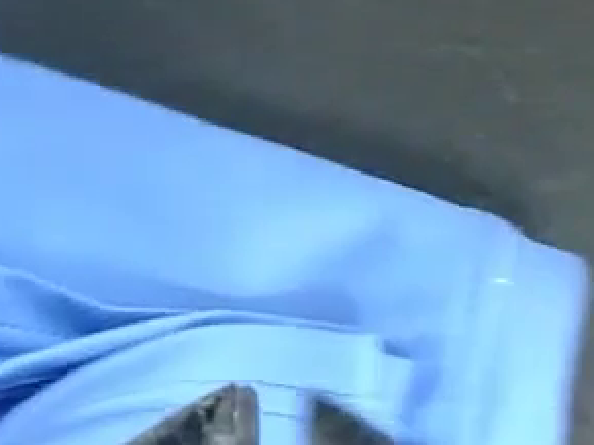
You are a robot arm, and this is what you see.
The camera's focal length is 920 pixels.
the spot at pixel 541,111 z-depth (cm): 21.8
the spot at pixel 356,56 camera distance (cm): 21.6
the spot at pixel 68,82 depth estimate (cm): 21.1
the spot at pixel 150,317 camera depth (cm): 19.6
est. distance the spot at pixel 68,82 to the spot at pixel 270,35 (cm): 4.7
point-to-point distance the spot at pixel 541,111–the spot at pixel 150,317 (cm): 10.2
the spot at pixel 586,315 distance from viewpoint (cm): 21.8
